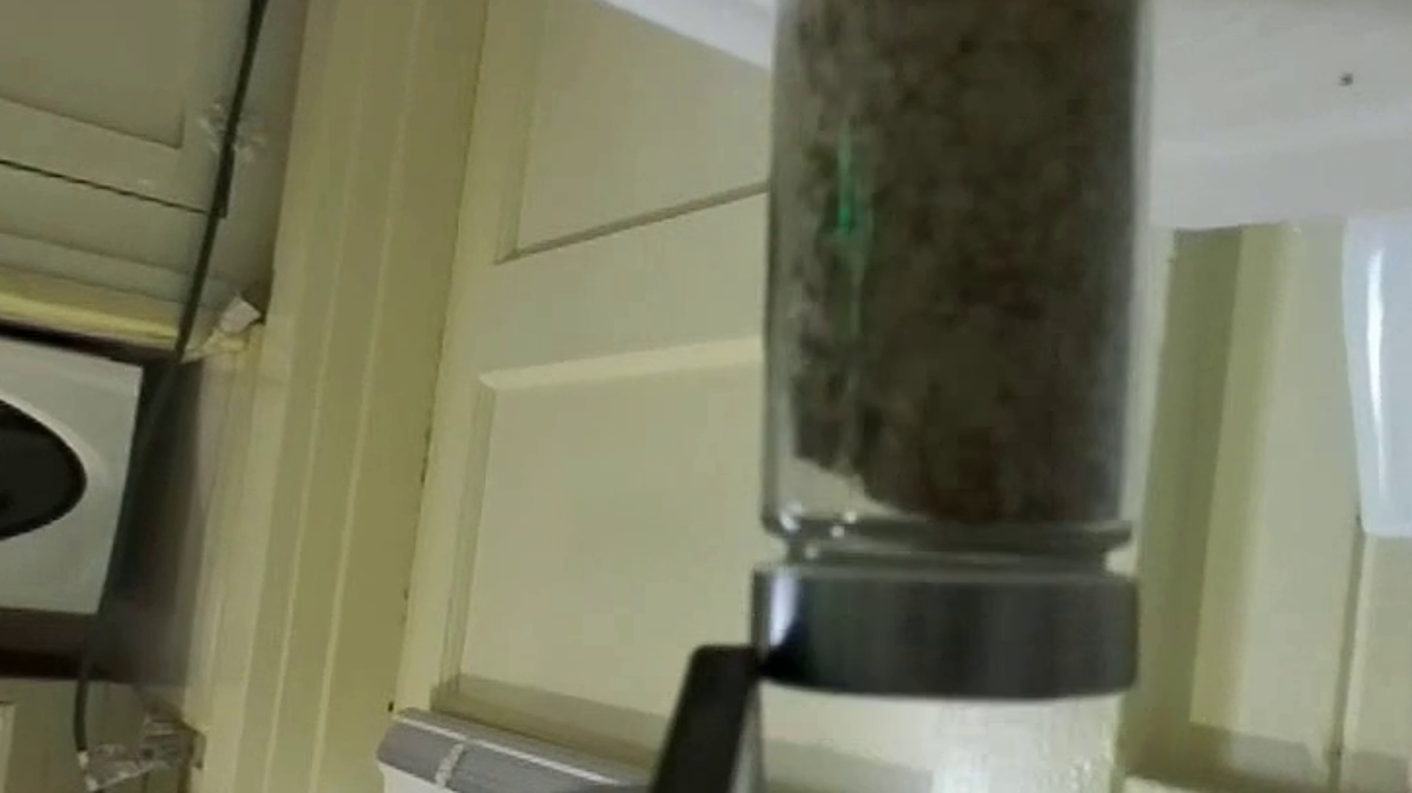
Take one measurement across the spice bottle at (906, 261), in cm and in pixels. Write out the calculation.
Real size ≈ 4.0 cm
Edges: (769, 257), (1134, 270)
Size in pixels = sqrt((1134 - 769)^2 + (270 - 257)^2) = 365 px
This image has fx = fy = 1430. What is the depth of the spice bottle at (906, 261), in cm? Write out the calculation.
Depth = focal length * real size / size in pixels = 1430 * 4.0 / 365 = 15.7 cm
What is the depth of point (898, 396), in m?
0.148
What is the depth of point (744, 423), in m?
0.891
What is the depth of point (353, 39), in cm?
125.0
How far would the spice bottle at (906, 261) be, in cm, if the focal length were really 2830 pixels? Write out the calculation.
Depth = focal length * real size / size in pixels = 2830 * 4.0 / 365 = 31.0 cm
